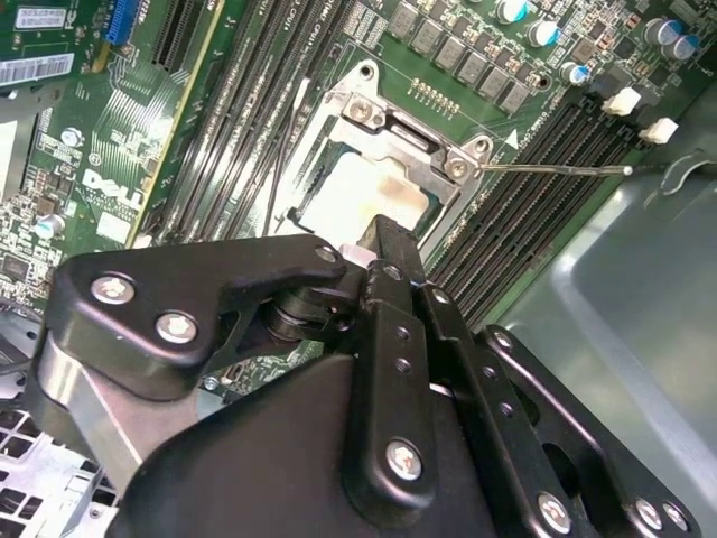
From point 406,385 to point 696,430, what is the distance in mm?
105

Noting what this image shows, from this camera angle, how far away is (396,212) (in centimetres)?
19.5

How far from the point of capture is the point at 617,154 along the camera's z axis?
0.185m

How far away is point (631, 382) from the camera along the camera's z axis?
151mm

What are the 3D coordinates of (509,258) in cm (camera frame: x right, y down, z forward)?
(7.3, -0.4, 21.2)

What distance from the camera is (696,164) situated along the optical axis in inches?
6.50

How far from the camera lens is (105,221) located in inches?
8.02

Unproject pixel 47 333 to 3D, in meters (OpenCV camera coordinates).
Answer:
(-0.049, 0.010, 0.069)

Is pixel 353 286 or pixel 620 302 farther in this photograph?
pixel 620 302

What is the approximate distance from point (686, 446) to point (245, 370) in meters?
0.199

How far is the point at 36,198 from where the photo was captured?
199 millimetres

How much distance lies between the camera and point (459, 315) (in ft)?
0.405

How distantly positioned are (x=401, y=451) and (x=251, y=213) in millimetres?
156

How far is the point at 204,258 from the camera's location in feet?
0.288

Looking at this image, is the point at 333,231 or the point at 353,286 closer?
the point at 353,286

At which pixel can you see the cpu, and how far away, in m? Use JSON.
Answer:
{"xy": [359, 196], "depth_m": 0.191}

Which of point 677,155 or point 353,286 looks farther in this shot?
point 677,155

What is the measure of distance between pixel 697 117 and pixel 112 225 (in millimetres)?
256
